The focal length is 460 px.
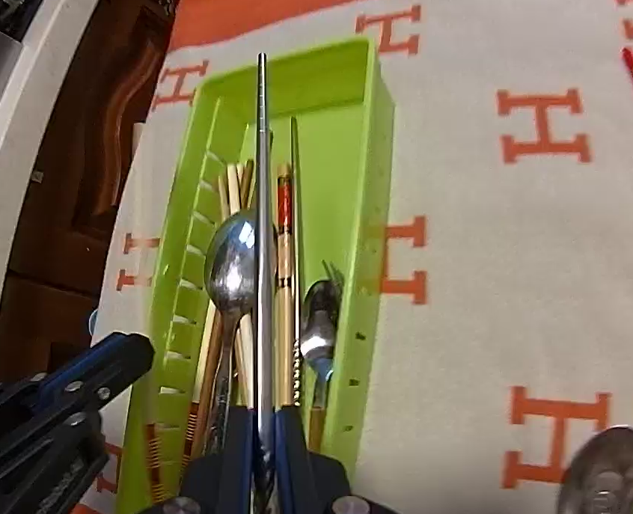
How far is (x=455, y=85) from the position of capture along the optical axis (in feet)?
0.778

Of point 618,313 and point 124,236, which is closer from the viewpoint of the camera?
point 618,313

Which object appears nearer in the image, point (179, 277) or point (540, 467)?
point (540, 467)

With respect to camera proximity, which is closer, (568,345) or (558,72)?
(568,345)

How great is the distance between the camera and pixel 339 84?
252 millimetres

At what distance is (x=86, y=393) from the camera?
0.150 metres

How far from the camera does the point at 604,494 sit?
0.145 m

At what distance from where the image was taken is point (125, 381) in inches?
6.95

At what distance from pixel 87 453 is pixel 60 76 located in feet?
1.237

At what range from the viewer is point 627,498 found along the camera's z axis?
137 mm

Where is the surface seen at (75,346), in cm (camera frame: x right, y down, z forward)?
(-23.3, 8.4, 39.5)

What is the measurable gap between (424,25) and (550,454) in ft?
0.810

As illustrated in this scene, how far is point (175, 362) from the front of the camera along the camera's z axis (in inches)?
9.60

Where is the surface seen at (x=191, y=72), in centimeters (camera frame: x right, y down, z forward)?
(-9.9, -15.4, 34.6)

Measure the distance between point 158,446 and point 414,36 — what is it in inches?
11.33

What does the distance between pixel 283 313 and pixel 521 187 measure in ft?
0.449

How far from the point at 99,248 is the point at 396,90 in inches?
13.00

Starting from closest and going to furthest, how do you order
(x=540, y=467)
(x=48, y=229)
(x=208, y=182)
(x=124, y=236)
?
(x=540, y=467) < (x=208, y=182) < (x=124, y=236) < (x=48, y=229)

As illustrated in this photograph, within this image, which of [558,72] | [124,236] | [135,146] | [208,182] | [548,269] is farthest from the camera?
[135,146]

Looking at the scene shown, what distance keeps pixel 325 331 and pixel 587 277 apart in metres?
0.126

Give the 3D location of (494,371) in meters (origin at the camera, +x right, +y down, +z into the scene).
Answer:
(0.080, 0.048, 0.187)

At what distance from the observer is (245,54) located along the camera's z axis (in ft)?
1.076

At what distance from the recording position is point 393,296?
22.1 centimetres
